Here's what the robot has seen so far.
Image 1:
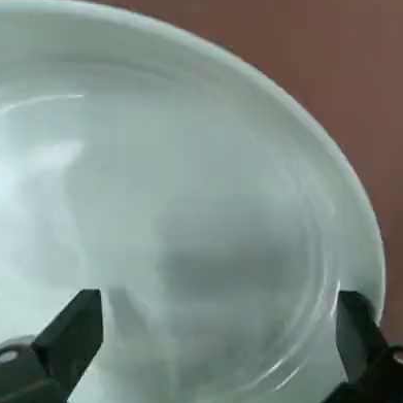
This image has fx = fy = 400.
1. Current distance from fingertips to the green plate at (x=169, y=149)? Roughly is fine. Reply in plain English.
Distance from the fingertips to the green plate at (x=169, y=149): 62 mm.
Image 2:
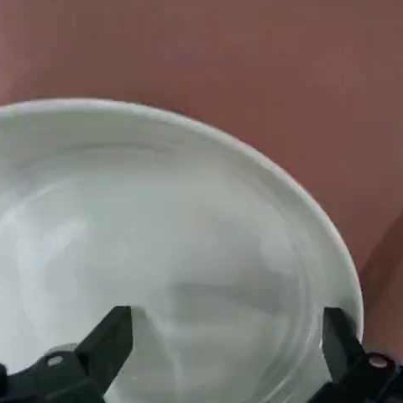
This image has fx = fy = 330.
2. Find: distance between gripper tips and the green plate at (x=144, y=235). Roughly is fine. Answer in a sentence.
The separation between the fingertips and the green plate at (x=144, y=235) measures 55 mm.
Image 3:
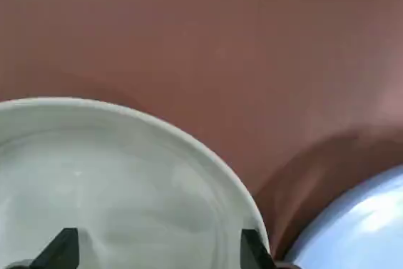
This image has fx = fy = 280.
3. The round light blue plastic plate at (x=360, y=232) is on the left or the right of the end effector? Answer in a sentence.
To grasp the round light blue plastic plate at (x=360, y=232), the jaws have to slide right.
